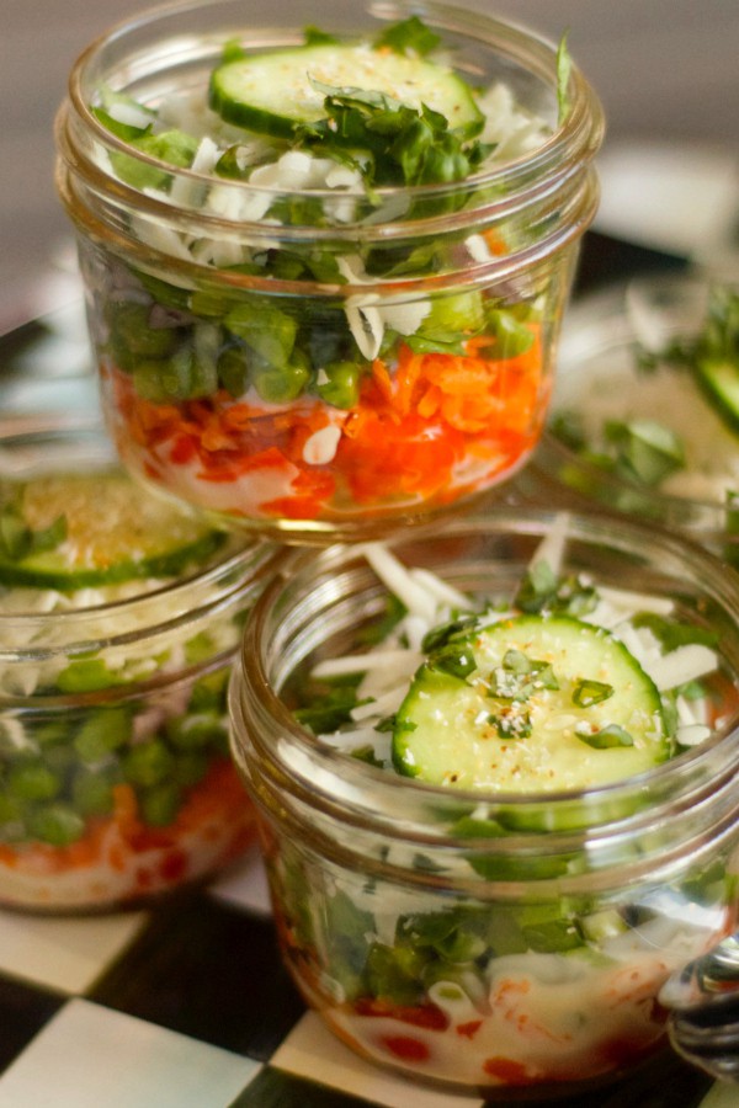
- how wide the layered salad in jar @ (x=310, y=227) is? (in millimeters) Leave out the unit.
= 76
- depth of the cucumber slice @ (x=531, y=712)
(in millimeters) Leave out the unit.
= 335
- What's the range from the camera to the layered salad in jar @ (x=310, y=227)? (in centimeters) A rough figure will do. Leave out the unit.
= 32
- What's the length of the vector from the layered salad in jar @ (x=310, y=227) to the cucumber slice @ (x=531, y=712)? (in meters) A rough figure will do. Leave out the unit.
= 0.08
